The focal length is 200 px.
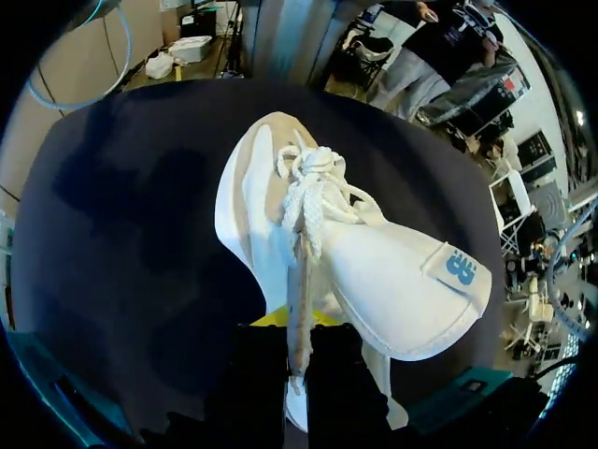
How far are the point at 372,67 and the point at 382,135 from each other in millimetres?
1955

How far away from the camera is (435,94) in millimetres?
805

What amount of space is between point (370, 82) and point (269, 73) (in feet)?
5.751

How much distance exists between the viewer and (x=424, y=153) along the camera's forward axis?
374 millimetres

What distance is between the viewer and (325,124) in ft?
1.054

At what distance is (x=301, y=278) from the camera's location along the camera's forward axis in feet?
0.271

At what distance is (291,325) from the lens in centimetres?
7.8

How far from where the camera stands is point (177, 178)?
0.790 feet

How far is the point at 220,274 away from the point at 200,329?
0.077 meters

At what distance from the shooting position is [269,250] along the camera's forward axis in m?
0.114

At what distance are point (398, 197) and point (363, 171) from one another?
8.0 centimetres

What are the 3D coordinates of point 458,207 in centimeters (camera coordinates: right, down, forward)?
(39.0, -5.4, 35.9)

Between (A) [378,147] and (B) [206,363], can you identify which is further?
(A) [378,147]

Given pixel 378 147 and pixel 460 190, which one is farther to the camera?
pixel 460 190

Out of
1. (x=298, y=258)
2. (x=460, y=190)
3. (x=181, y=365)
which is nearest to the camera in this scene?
(x=298, y=258)

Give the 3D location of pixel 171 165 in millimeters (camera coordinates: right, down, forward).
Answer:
(-190, -97, 244)

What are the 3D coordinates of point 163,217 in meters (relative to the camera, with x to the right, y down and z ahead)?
(-0.181, -0.016, 0.223)

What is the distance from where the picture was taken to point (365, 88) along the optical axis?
5.321 feet

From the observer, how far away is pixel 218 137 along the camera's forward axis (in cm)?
27.1

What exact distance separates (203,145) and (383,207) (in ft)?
0.995

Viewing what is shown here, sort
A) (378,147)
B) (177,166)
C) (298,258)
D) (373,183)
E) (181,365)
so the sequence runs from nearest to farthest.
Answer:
(298,258) → (181,365) → (177,166) → (373,183) → (378,147)

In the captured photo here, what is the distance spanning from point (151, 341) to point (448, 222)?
1.858ft

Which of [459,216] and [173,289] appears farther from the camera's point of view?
[459,216]
